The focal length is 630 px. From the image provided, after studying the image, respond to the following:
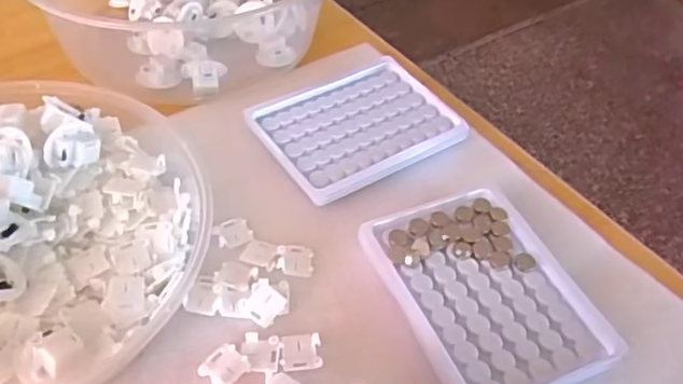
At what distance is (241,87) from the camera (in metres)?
0.479

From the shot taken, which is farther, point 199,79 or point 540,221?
point 199,79

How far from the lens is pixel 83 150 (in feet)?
1.218

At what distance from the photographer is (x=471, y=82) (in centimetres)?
166.4

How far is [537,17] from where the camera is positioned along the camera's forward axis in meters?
1.925

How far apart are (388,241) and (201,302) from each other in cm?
11.0

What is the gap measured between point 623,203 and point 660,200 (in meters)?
0.100

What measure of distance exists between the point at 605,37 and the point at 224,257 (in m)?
1.967

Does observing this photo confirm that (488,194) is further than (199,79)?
No

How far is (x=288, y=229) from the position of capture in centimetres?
38.8

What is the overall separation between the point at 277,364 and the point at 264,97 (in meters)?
0.208

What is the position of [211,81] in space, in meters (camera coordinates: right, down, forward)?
(-0.095, -0.081, 0.461)

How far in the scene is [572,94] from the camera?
5.647 ft

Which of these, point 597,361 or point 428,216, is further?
point 428,216

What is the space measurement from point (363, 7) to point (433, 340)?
165.9cm

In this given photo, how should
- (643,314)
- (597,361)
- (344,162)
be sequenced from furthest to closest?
(344,162) > (643,314) > (597,361)

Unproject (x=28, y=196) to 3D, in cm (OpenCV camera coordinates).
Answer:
(-17.0, 0.3, 34.2)

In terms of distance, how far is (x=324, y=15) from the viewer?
0.565 meters

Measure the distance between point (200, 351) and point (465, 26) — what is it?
65.69 inches

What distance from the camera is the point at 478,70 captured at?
1.708 m

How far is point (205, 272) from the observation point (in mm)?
357

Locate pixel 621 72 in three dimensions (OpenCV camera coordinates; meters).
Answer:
(0.812, -0.346, 1.825)

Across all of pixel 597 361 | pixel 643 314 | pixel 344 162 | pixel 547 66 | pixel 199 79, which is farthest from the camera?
pixel 547 66
